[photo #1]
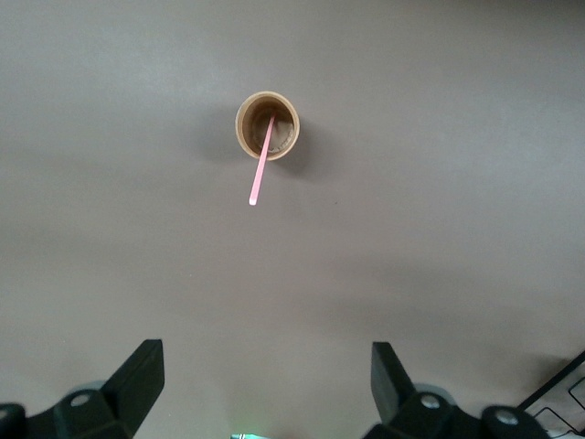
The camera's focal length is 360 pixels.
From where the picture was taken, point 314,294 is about 61.2 centimetres away.
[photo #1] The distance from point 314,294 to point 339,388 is 19.1 centimetres.
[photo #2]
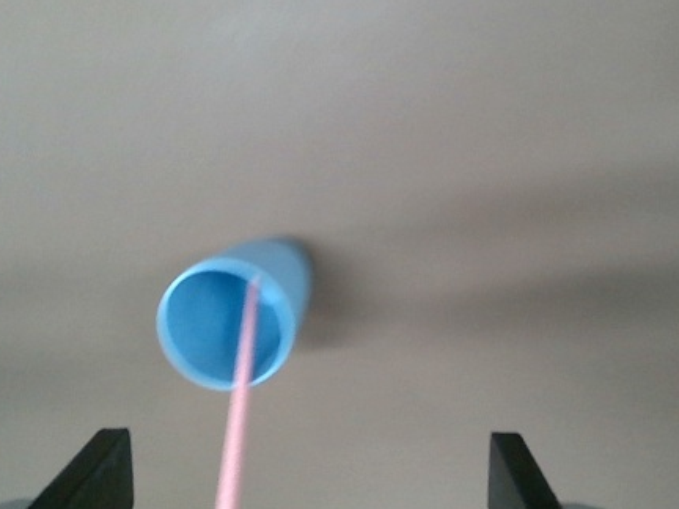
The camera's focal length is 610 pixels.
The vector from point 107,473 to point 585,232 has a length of 35.5 centimetres.
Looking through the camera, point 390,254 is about 43.9 centimetres away.
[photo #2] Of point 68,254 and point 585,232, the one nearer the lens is point 585,232.
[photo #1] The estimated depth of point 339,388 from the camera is 64.8 centimetres.
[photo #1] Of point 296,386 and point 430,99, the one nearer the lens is point 430,99.
